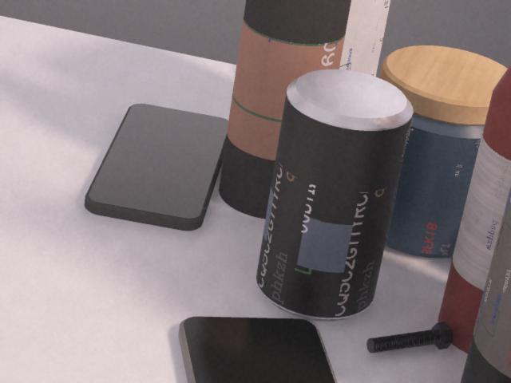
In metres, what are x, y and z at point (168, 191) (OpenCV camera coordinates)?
(-0.052, 0.000, 0.837)

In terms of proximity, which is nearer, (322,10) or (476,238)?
(476,238)

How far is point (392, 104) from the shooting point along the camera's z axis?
713 mm

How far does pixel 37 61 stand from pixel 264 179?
246 mm

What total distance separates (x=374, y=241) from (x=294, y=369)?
0.278 ft

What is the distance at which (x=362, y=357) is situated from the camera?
727 millimetres

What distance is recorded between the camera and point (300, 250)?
0.730m

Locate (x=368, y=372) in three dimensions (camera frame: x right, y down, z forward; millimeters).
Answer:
(58, 93, 716)

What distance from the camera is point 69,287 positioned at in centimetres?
74.7

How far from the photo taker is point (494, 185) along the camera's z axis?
27.64 inches

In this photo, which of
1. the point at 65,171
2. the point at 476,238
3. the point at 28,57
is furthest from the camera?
the point at 28,57

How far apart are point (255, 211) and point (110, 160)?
0.317ft

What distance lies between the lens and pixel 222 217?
2.742ft

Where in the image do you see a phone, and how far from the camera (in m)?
(160, 167), 0.862 m

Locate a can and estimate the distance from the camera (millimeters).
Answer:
(332, 193), 710 millimeters

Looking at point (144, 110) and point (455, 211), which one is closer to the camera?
point (455, 211)

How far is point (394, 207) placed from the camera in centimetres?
81.3

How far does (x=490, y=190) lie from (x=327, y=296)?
0.104m

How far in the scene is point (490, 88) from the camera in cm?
79.9
